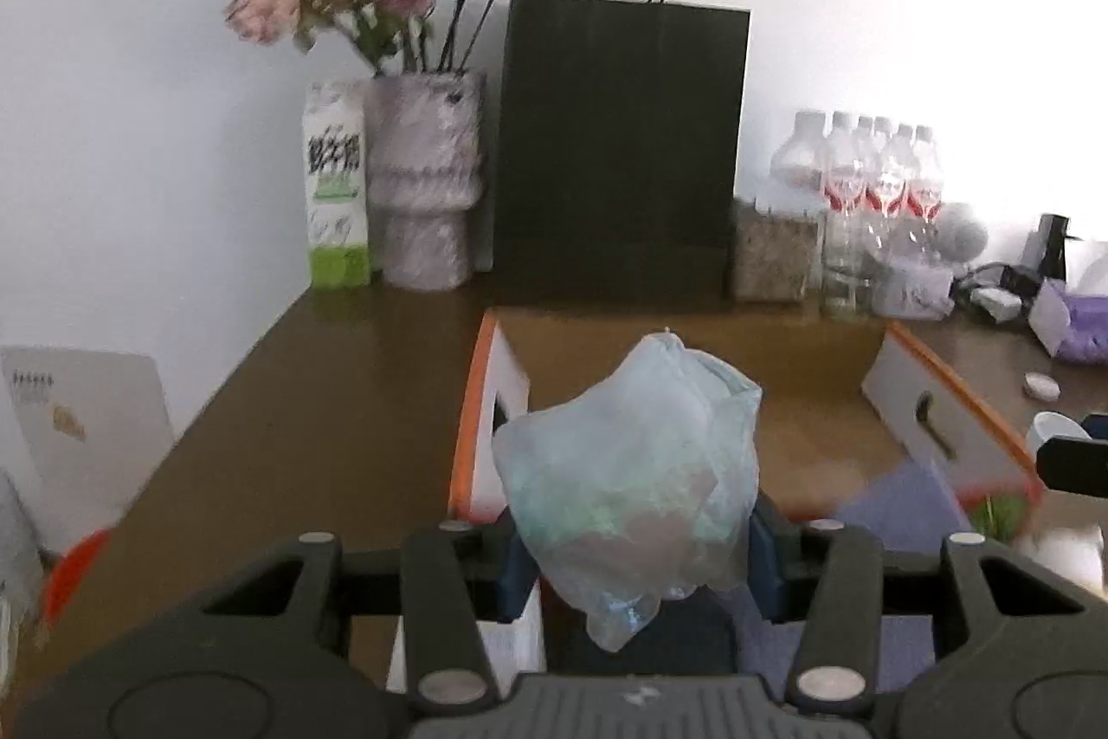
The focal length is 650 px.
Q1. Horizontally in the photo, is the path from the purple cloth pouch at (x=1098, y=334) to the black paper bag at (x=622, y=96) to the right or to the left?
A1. left

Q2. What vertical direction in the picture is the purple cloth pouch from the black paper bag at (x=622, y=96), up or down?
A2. down

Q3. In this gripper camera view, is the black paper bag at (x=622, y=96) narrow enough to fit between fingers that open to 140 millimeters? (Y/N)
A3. N

